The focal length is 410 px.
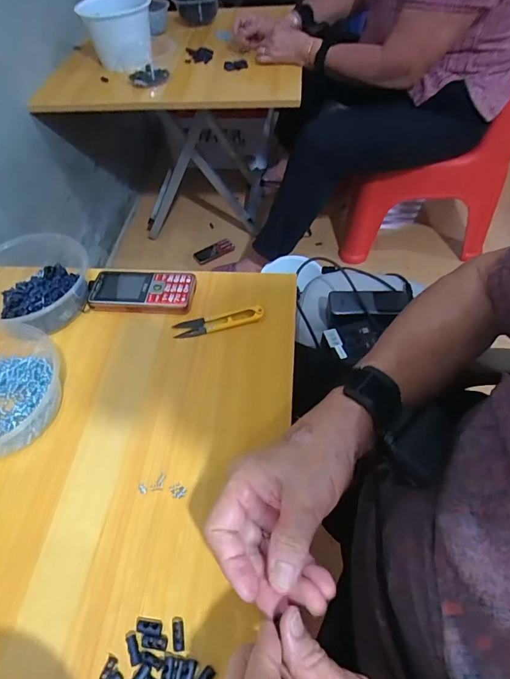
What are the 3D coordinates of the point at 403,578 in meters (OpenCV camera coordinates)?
(0.120, 0.193, 0.335)

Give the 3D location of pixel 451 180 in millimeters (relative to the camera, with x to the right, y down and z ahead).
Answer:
(504, -410, 1073)

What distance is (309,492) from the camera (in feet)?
0.88

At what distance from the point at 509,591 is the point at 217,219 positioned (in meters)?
1.34

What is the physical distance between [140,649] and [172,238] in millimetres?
1279

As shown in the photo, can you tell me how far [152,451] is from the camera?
15.41 inches

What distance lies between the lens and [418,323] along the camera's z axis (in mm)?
350

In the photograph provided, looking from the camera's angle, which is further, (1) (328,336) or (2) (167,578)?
(1) (328,336)

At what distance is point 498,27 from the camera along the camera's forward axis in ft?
2.54

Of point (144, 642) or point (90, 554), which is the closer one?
point (144, 642)

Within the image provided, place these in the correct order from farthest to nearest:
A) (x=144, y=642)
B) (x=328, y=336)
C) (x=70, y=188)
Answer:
(x=70, y=188), (x=328, y=336), (x=144, y=642)

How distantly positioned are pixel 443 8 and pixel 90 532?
96.7 cm

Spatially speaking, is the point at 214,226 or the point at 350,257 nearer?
the point at 350,257

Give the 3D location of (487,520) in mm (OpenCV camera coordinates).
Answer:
(157, 123, 282)

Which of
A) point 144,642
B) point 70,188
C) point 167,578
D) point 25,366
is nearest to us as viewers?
point 144,642

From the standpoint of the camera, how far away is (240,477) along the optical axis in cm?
28.1

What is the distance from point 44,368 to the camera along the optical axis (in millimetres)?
431

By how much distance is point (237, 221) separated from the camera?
56.32 inches

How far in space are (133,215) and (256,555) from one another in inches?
54.12

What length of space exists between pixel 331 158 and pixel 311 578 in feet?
3.05

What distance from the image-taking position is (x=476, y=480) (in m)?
0.31

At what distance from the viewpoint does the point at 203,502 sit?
1.193ft

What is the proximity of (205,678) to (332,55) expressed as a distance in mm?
1022
